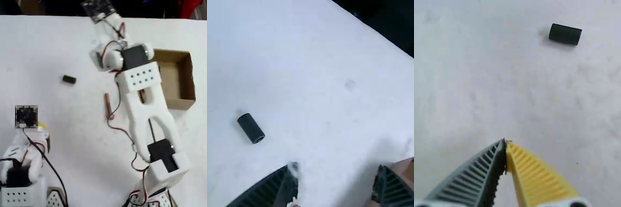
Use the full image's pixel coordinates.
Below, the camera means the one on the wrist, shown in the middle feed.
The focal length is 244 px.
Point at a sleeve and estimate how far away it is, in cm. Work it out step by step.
Position in the image: (250, 128)
Edges: (241, 116), (260, 140)
Size in the image = sqrt((260 - 241)**2 + (140 - 116)**2) = 31 px
Real size ~ 3.5 cm
Distance = focal length * real size / size in the image = 244 * 3.5 / 31 = 27.5 cm
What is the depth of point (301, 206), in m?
0.269
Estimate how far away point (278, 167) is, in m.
0.276
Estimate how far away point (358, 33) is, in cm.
32.7
